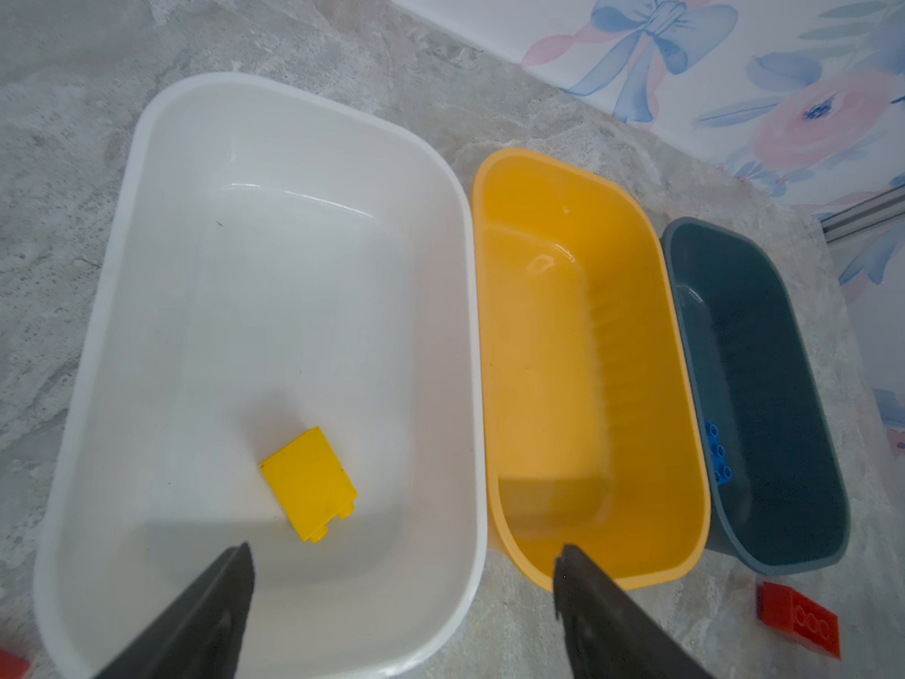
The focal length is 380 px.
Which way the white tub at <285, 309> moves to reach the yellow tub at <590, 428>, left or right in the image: right.
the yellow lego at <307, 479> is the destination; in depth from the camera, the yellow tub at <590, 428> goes closer
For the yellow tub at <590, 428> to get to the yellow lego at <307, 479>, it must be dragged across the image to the left.
